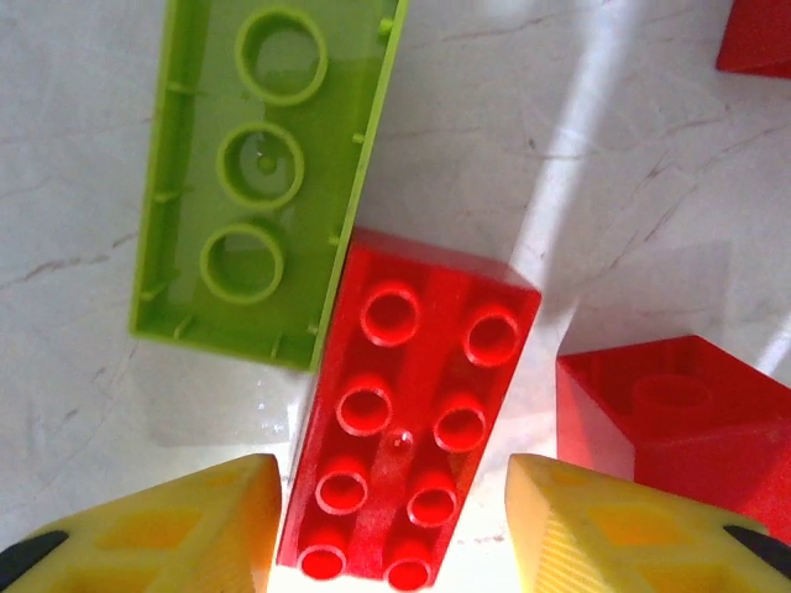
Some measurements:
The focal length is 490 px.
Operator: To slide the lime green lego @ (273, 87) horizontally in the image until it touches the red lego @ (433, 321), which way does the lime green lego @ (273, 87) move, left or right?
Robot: right
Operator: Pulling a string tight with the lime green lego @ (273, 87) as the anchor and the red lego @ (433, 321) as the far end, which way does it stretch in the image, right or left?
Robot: right
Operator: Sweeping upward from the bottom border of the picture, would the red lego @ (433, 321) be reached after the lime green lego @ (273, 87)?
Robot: no
